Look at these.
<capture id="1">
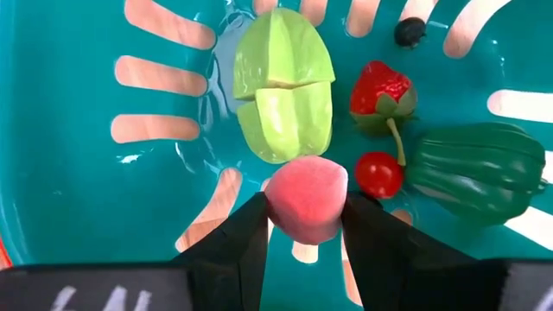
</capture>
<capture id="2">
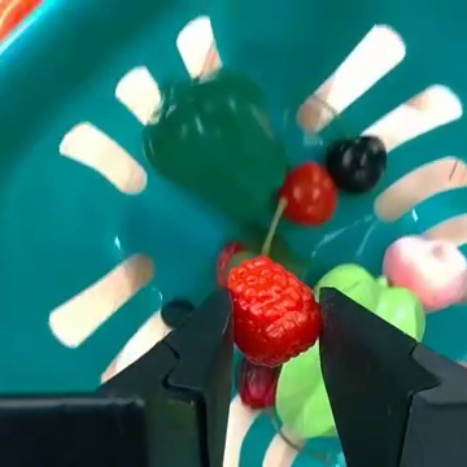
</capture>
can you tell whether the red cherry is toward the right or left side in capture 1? right
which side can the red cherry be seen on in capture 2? right
